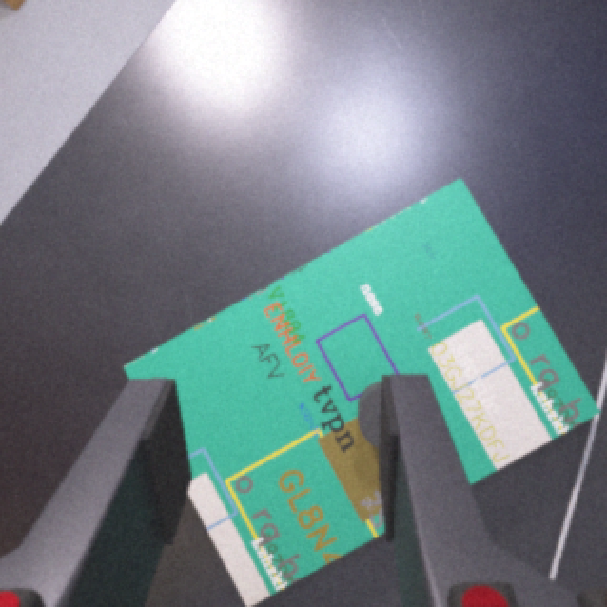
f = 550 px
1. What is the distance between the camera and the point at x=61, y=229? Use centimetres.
38.3 cm
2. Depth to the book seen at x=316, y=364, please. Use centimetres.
32.9 cm
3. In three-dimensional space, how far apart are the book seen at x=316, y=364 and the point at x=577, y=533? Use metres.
0.193 m
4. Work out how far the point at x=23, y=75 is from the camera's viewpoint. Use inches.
43.2 in
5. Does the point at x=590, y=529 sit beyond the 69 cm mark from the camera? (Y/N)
N
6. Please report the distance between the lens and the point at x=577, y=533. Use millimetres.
331 mm
